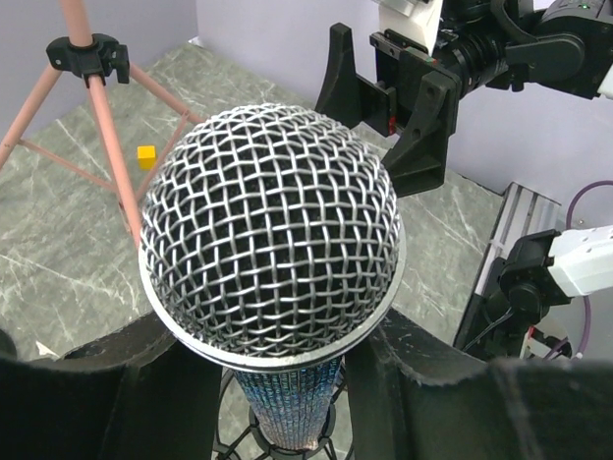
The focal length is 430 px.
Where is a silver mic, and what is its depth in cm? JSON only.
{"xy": [274, 246], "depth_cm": 7.6}
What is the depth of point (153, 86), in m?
0.49
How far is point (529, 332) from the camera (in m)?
0.59
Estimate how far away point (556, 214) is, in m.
0.75
